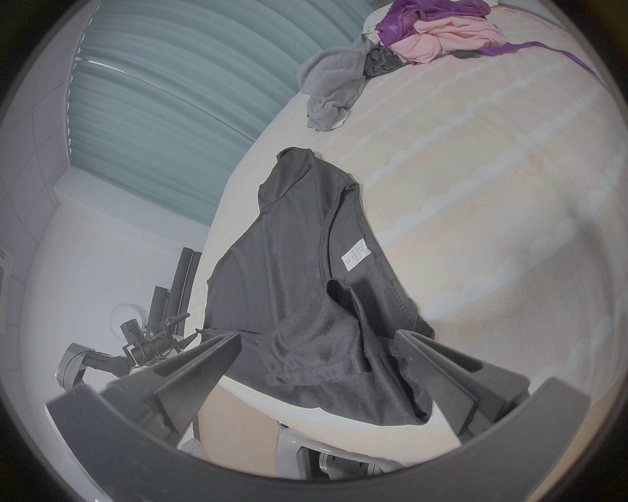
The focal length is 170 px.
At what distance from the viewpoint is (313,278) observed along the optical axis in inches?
7.83

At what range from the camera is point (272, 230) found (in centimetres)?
31.3

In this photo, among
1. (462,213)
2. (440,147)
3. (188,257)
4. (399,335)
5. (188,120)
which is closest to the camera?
(399,335)

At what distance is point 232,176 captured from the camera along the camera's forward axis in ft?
4.029

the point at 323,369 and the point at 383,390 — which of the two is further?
the point at 323,369

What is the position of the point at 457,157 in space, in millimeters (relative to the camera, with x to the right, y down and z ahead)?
(136, -88, 117)

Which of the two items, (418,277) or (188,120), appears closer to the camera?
(418,277)

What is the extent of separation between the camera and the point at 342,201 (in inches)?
8.18

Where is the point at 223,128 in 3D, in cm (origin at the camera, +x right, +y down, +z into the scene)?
(-83.3, -113.3, 124.7)

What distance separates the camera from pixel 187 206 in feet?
6.654

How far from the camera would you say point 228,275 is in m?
0.426

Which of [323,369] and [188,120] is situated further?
[188,120]

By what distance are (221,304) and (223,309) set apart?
28 millimetres

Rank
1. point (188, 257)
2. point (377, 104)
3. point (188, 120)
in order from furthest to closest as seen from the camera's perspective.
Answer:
1. point (188, 257)
2. point (188, 120)
3. point (377, 104)

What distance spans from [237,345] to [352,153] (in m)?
0.266

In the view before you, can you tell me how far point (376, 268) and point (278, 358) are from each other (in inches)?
5.55

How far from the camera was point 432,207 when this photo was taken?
12.7 cm

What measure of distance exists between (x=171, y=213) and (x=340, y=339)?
9.606 feet

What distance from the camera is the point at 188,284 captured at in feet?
6.397

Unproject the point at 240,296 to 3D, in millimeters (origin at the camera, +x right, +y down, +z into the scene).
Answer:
(-152, 96, 331)

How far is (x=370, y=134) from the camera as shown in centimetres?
21.4

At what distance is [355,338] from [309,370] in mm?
57

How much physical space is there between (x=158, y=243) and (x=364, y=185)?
274.1 cm
